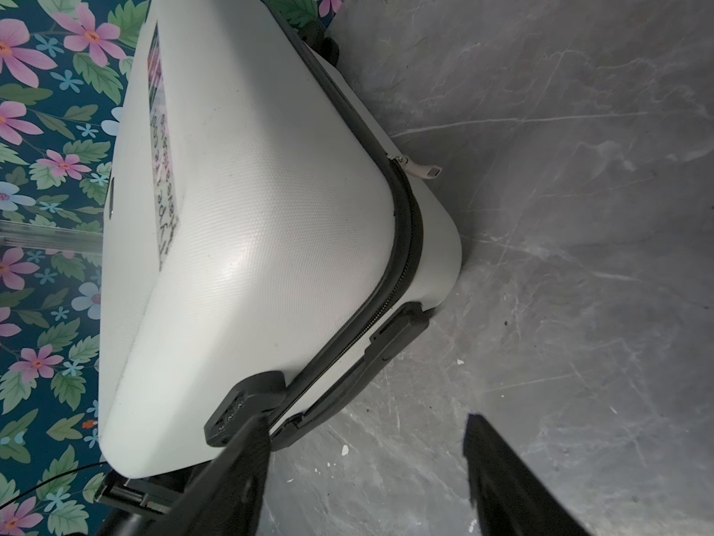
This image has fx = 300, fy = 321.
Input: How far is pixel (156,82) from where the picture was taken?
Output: 192 millimetres
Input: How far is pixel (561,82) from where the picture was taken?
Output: 212 millimetres
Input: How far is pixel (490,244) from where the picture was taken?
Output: 241 millimetres
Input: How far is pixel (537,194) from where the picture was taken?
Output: 219 millimetres
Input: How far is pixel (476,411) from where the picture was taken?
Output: 240 millimetres
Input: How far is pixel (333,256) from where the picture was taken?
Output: 131 millimetres
